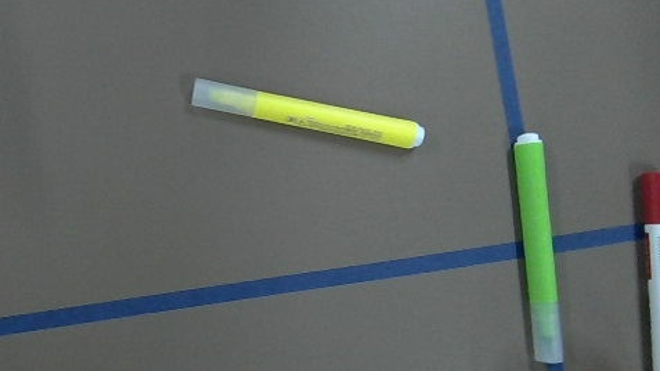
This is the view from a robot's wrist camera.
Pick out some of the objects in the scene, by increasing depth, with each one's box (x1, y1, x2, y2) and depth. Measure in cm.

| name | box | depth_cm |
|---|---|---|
| yellow highlighter | [192, 79, 425, 148] | 36.7 |
| green highlighter | [513, 133, 563, 364] | 37.1 |

